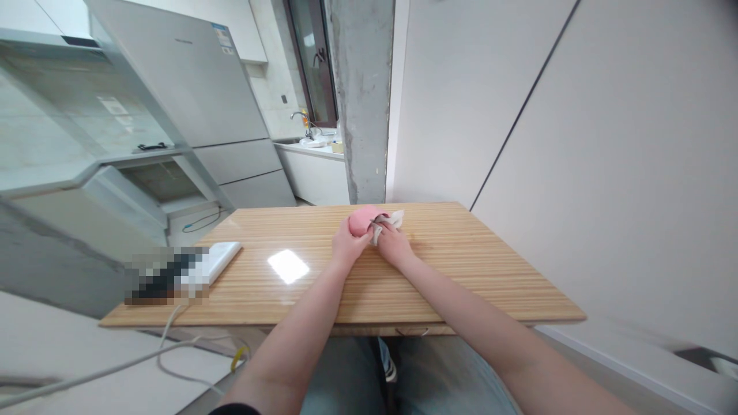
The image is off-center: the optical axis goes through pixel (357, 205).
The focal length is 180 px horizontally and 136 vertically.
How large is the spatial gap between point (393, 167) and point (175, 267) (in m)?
0.837

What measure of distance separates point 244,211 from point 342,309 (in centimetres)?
56.9

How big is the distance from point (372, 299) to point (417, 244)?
212 millimetres

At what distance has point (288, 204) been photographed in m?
1.829

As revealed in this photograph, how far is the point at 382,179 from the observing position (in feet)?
2.670

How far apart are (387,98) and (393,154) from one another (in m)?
0.264

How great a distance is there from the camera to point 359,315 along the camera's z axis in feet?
1.038

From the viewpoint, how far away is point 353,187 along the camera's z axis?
3.369ft

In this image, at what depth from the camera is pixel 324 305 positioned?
0.292 m

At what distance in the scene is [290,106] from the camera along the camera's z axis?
6.476ft

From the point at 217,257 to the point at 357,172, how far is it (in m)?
0.710

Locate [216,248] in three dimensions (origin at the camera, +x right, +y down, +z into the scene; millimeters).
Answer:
(-383, 155, 484)

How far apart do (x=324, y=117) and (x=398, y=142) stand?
156.6cm

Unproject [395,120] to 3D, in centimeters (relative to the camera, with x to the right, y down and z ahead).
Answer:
(14.3, -42.4, 67.4)

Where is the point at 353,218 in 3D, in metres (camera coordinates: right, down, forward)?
(-0.009, 0.039, 0.402)

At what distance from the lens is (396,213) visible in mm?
451

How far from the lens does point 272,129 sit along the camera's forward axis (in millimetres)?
2417

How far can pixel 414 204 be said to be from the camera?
0.652 meters
